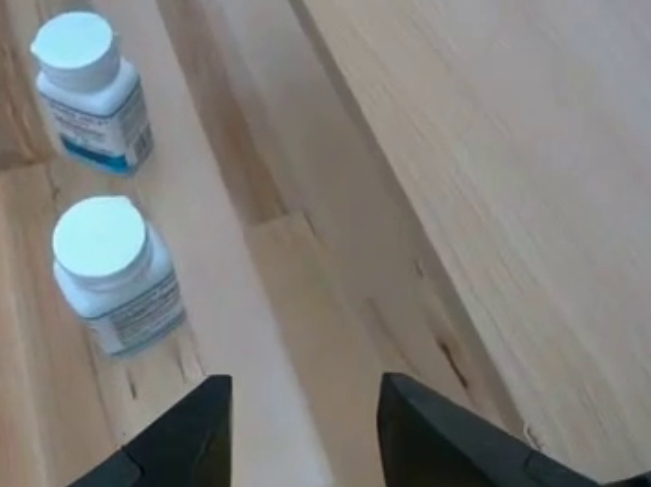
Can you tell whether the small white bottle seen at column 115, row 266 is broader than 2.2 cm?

Yes

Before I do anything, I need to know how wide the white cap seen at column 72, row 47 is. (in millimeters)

That'd be about 39 mm.

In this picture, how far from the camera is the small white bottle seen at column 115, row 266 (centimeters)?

I'd say 24 cm.

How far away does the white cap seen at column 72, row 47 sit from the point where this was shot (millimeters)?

Close to 293 mm.

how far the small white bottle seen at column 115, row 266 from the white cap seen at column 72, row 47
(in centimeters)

That's roughly 13 cm.

